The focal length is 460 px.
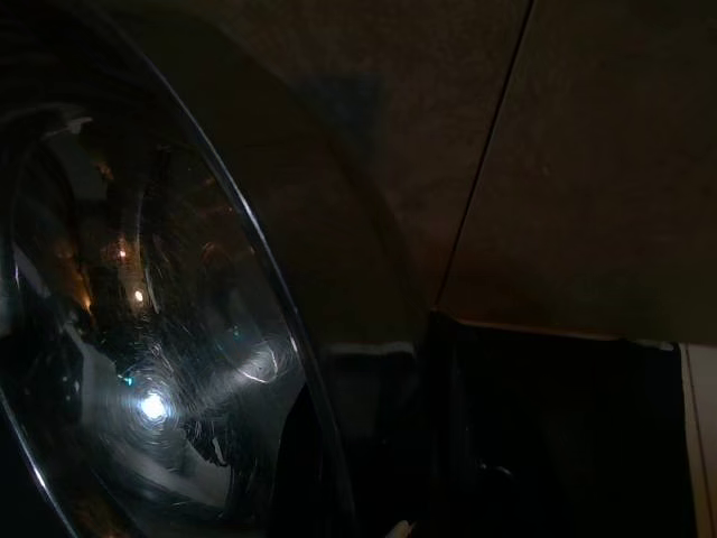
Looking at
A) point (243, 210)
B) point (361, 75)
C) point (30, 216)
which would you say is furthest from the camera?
point (361, 75)

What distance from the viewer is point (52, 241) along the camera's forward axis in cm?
15.4

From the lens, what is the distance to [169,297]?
0.155 metres

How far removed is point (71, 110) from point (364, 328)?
0.345 feet

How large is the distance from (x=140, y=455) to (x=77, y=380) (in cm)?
3.7

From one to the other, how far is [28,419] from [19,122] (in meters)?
0.106

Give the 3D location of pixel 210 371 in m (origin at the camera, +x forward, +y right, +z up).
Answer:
(0.156, -0.051, -0.038)

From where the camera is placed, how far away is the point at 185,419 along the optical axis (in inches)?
6.46

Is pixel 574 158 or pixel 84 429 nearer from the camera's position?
pixel 84 429

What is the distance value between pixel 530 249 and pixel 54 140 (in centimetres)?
33.8

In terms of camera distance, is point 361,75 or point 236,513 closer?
point 236,513

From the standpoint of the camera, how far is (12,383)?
160 mm

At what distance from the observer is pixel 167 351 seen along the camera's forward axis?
162mm

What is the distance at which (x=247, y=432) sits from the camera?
15.1 centimetres

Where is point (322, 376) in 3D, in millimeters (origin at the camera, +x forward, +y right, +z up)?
(61, -5, -16)

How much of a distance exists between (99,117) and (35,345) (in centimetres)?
9.6

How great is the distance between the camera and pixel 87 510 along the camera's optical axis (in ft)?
0.533

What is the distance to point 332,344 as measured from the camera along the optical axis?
6.3 centimetres

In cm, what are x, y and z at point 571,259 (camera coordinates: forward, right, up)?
(37.9, 18.0, 0.1)

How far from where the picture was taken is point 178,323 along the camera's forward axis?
0.157 meters

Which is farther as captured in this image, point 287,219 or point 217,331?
point 217,331

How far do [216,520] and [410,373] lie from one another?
0.397 ft

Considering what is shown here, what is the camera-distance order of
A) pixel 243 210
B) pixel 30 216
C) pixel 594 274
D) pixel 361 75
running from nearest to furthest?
pixel 243 210
pixel 30 216
pixel 361 75
pixel 594 274
